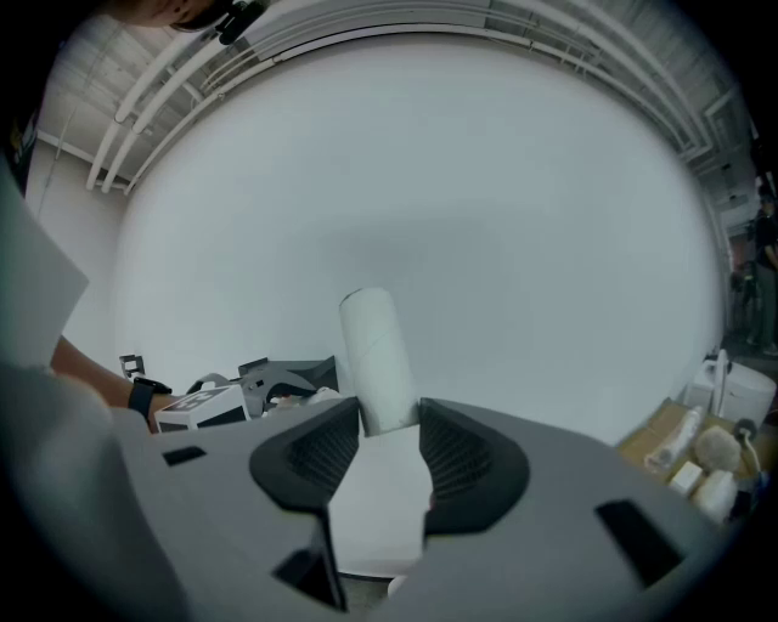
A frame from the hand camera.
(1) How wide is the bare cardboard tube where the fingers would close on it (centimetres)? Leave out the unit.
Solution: 3.8
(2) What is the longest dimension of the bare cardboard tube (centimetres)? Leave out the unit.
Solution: 9.4
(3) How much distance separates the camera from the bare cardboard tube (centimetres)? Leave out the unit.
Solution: 11.3
